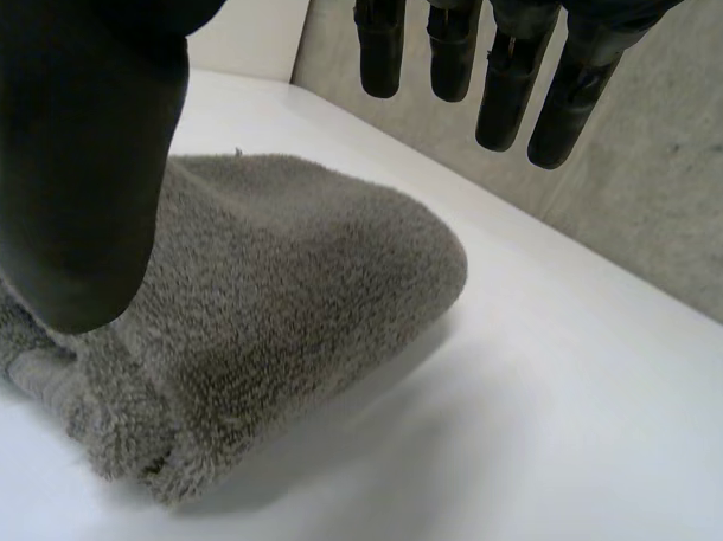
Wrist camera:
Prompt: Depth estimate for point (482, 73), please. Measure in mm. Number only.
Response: 674

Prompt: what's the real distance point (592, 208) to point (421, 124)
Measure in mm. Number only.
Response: 298

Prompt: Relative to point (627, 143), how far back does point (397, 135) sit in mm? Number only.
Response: 222

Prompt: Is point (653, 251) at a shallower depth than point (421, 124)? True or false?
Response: true

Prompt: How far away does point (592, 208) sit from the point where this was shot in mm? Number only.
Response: 609

